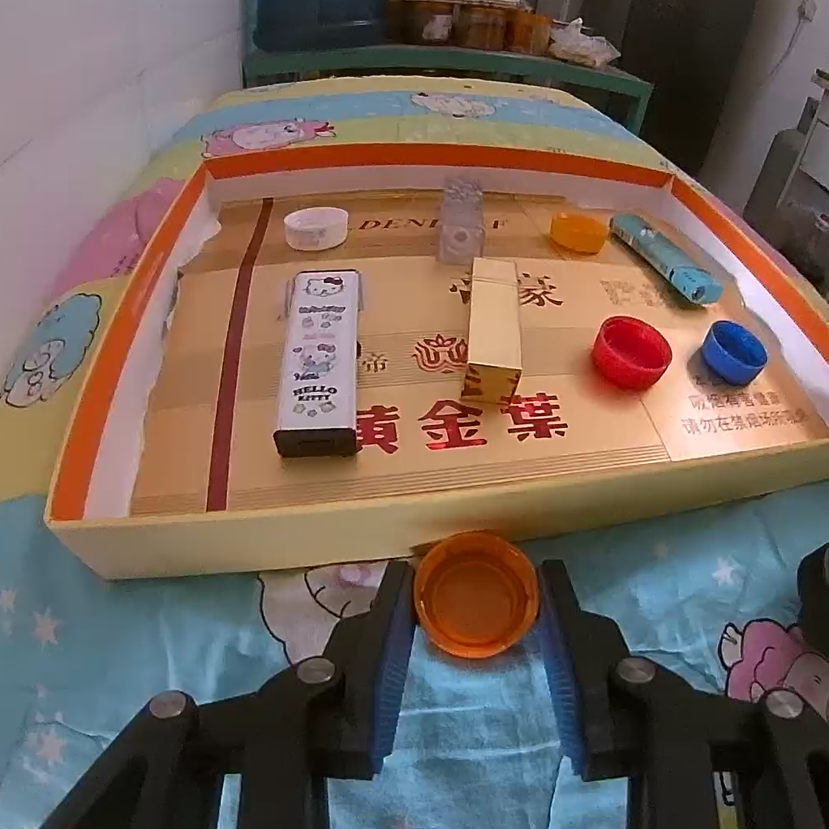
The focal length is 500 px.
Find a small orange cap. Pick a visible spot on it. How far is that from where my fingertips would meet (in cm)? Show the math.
Where the fingertips would meet: at (476, 575), depth ~ 13.1 cm
Small orange cap: at (476, 588), depth ~ 12.1 cm
Forward = object depth - fingertip depth = 12.1 - 13.1 = -1.0 cm
Right of the fingertips ~ 0.0 cm
Down from the fingertips ~ 0.1 cm
Straight-line distance = sqrt(forward**2 + right**2 + down**2) = sqrt((-1.0)**2 + 0.0**2 + 0.1**2) = 1.0 cm
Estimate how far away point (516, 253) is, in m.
0.23
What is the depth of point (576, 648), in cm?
8.5
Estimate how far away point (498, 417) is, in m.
0.17
